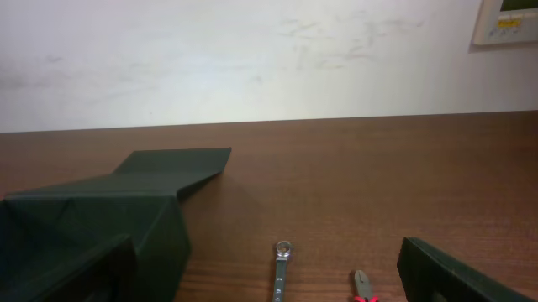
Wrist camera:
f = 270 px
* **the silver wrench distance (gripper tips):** 9.9in
